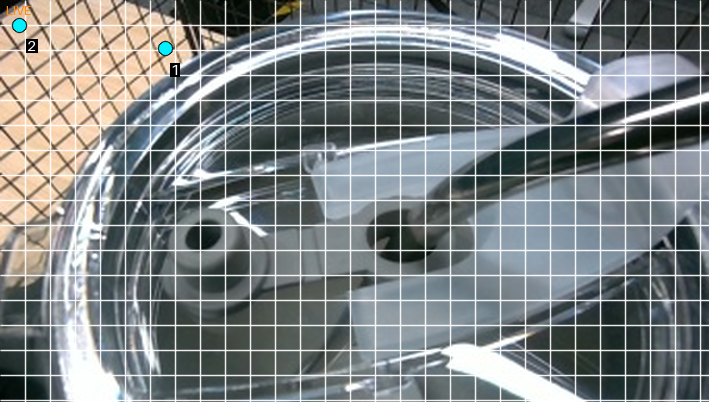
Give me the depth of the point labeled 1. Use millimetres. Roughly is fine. 382
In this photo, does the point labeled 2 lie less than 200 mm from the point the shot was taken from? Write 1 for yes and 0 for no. 0
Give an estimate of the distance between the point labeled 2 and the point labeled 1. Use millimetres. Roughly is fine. 151
